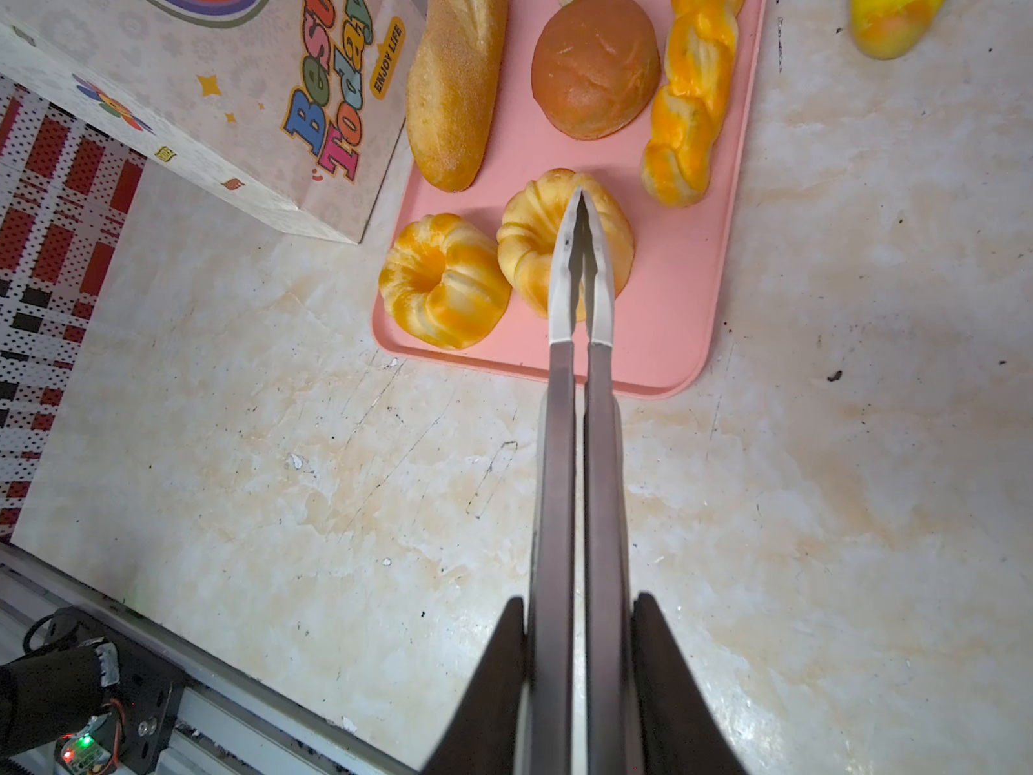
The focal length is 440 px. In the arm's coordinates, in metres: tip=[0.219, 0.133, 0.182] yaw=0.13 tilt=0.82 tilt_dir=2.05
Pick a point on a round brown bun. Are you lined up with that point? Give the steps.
Round brown bun: at (596, 52)
Spot straight below the gripper: (568, 627)
Error right in the picture ≈ -0.022 m, after correcting for the viewing angle (in raw pixels, the point is right of the landing spot)
Error up in the picture ≈ 0.296 m
Picture right, in the arm's axes = (cos(yaw), sin(yaw)) = (cos(0.13), sin(0.13)) = (0.992, 0.130)
Picture up, in the arm's axes = (-sin(yaw), cos(yaw)) = (-0.130, 0.992)
Move = error right · picture right + error up · picture up = -0.022 · (0.992, 0.130) + 0.296 · (-0.130, 0.992) = (-0.060, 0.291) m
New position = tip + move = (0.219, 0.133) + (-0.060, 0.291) = (0.159, 0.424) m
Distance to move = √((-0.060)² + 0.291²) = 0.297 m
Lined up (within 0.02 m)? 0.297 ≥ 0.02, so no
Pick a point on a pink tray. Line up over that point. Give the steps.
Pink tray: at (665, 305)
Spot straight below the gripper: (568, 627)
Error right in the picture ≈ 0.007 m
Error up in the picture ≈ 0.144 m
Picture right, in the arm's axes = (cos(yaw), sin(yaw)) = (cos(0.13), sin(0.13)) = (0.992, 0.130)
Picture up, in the arm's axes = (-sin(yaw), cos(yaw)) = (-0.130, 0.992)
Move = error right · picture right + error up · picture up = 0.007 · (0.992, 0.130) + 0.144 · (-0.130, 0.992) = (-0.012, 0.144) m
New position = tip + move = (0.219, 0.133) + (-0.012, 0.144) = (0.207, 0.277) m
Distance to move = √((-0.012)² + 0.144²) = 0.144 m
Lined up before moving (within 0.02 m)? 0.144 ≥ 0.02, so no
